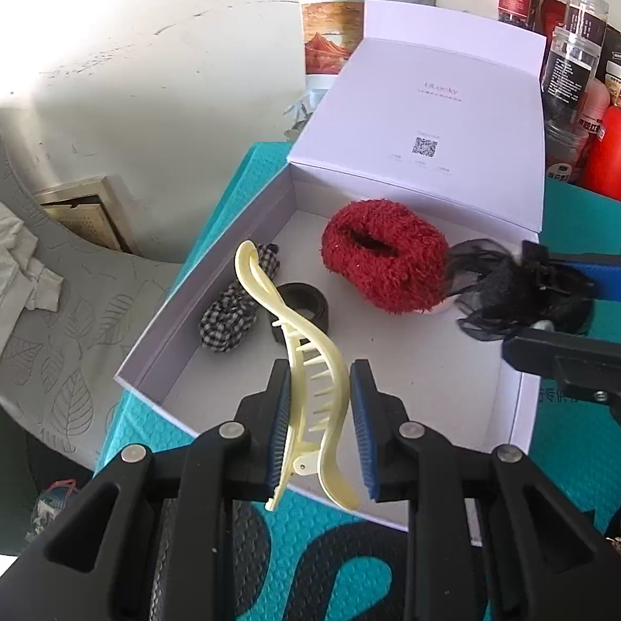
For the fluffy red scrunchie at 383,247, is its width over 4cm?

yes

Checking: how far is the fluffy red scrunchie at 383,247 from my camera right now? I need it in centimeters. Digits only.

21.4

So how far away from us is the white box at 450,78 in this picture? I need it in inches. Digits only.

11.2

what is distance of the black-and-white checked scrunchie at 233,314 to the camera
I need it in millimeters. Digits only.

223

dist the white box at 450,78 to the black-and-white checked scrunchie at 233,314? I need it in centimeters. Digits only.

31.9

